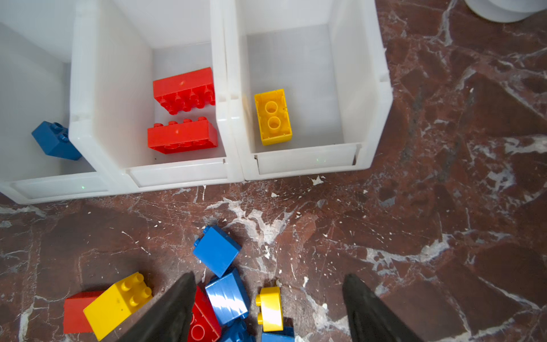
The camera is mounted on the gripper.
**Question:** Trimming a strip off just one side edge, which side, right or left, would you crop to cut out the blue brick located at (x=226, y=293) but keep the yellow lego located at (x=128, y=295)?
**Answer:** Right.

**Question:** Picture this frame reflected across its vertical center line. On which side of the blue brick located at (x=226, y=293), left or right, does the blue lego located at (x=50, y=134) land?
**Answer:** Right.

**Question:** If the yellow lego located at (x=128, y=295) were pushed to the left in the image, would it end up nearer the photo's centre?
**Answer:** No.

